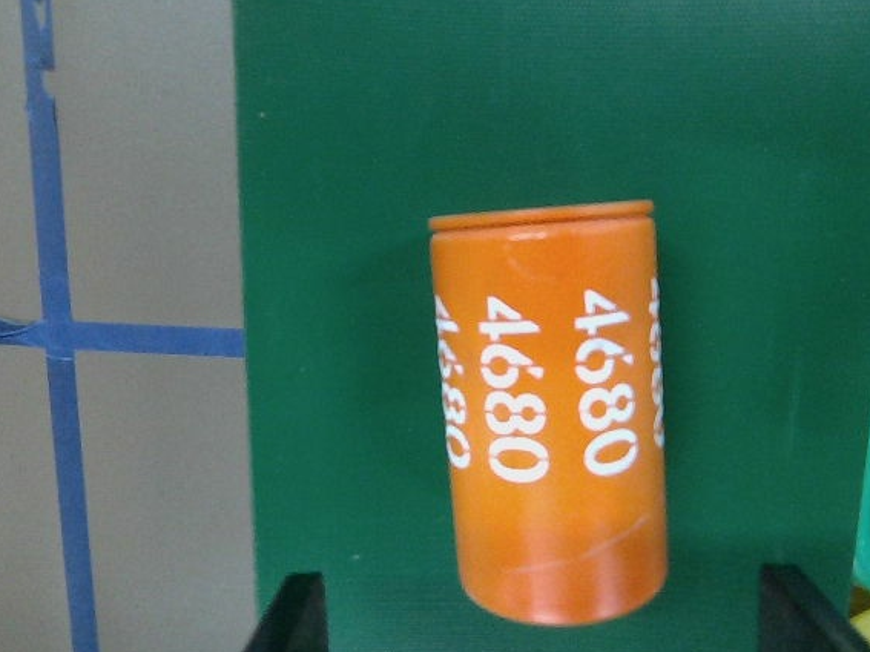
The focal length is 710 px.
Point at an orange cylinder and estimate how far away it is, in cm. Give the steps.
Position in the image: (545, 290)
Opposite edges: (540, 209), (568, 623)
Apparent size = √((568 − 540)² + (623 − 209)²) = 415 px
Actual size ≈ 8.2 cm
Depth = focal length × actual size / apparent size = 710 × 8.2 / 415 = 14.0 cm
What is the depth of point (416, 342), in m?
0.170
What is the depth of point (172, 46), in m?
0.228
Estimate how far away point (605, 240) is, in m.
0.132
